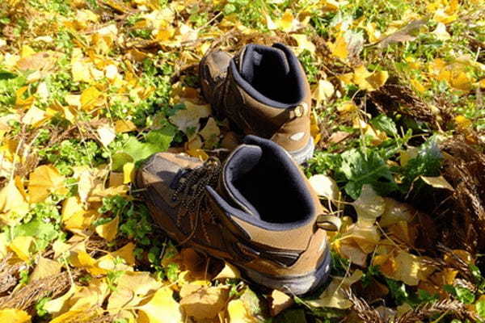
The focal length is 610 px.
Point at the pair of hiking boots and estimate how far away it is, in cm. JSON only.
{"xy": [250, 177], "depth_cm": 77.2}
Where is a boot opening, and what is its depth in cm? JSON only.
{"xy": [269, 185], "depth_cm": 76.5}
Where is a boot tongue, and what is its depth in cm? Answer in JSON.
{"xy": [237, 174], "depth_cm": 74.2}
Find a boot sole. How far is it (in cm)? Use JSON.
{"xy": [252, 274], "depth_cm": 75.6}
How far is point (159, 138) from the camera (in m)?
0.922
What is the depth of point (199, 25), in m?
1.130
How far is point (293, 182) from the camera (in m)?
0.709
